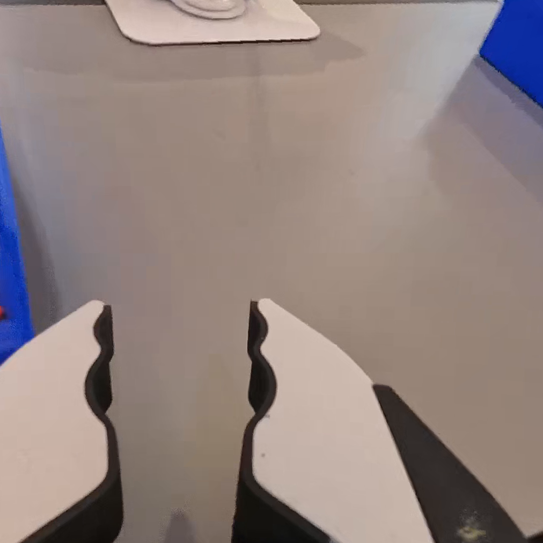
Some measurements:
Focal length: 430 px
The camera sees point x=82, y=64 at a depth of 401 mm.
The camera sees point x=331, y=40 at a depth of 549 mm.
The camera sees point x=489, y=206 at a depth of 399 mm.
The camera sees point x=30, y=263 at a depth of 242 mm.
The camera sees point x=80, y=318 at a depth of 106 mm.
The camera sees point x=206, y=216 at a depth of 309 mm.
